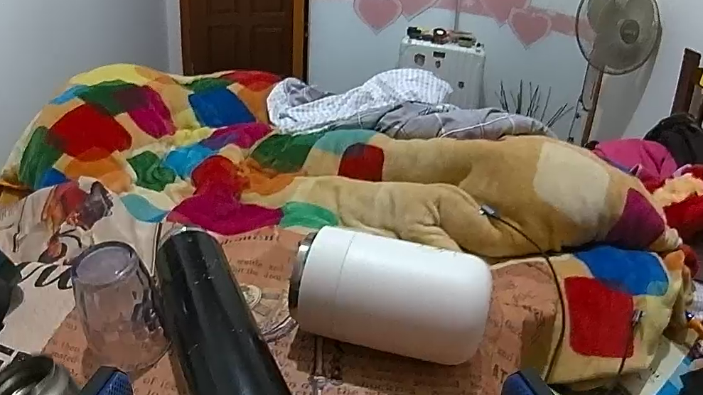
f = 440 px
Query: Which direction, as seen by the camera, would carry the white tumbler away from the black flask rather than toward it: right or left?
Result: right
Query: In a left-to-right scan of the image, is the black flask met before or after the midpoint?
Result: before
